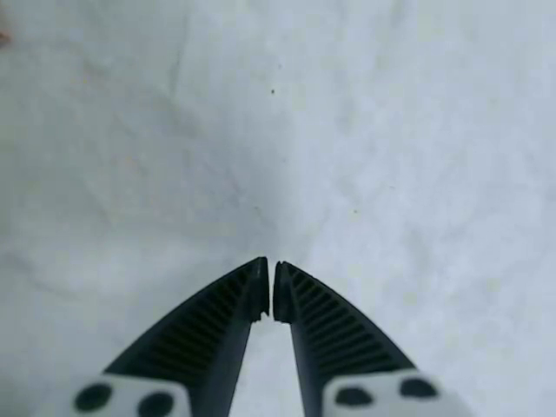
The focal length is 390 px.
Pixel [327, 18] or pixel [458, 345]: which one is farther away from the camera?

Pixel [458, 345].

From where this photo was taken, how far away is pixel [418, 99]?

Approximately 12.2 cm.

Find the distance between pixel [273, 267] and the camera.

Approximately 13.5 cm.

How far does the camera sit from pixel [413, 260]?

Approximately 13.7 cm.

